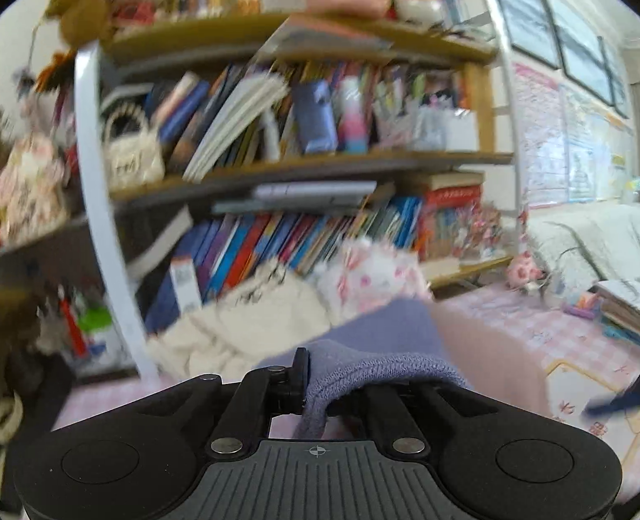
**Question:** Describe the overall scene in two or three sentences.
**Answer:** A black gripper is holding a soft cloth in front of a cluttered desk area. Behind it are shelves packed with books, bags and small items, and a checked covering lies on the desk. Posters or papers and dark-framed panels are on the wall to the right.

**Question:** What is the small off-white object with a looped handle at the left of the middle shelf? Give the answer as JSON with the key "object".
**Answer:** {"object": "handbag"}

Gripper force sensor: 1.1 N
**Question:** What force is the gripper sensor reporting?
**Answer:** The gripper force sensor reports 1.1 N.

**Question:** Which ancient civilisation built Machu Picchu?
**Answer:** The Inca

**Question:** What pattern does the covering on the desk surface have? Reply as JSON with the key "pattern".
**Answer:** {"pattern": "checked"}

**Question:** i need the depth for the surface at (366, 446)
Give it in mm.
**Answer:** 58

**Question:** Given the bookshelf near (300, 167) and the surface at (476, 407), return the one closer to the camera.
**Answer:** surface at (476, 407)

